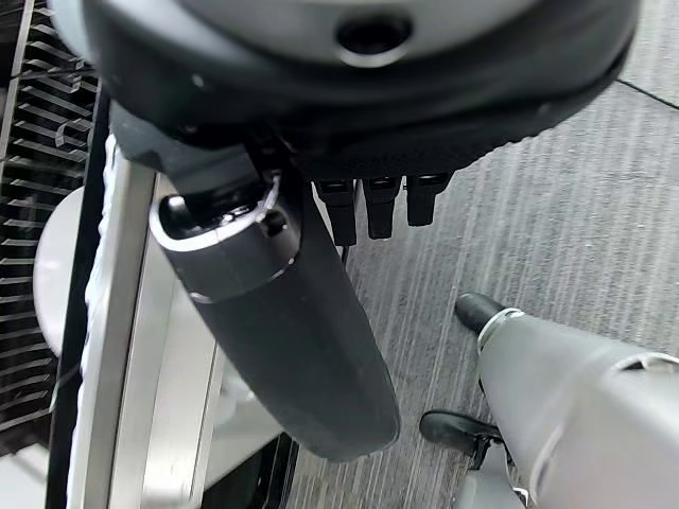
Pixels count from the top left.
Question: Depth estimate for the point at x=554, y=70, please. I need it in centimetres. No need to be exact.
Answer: 5 cm

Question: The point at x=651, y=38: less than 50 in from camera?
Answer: yep

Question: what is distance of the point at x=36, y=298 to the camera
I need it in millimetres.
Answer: 371 mm

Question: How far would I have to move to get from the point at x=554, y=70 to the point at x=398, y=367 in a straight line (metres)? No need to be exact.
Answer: 0.62 m

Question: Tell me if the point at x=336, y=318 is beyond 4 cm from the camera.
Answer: yep

